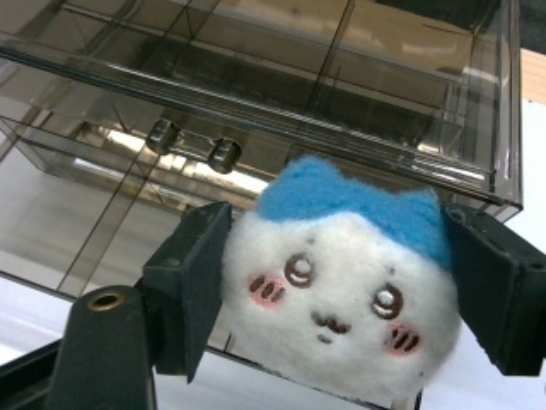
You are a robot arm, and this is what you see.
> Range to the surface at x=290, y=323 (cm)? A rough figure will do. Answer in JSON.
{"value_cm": 7}
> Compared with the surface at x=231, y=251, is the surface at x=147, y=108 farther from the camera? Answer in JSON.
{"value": true}
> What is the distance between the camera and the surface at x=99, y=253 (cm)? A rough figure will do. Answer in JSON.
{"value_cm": 21}
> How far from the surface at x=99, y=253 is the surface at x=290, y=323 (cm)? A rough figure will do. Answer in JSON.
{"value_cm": 17}
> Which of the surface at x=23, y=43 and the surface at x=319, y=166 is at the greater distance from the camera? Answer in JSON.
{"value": "surface at x=23, y=43"}
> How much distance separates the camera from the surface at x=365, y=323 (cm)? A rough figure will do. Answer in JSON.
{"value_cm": 7}
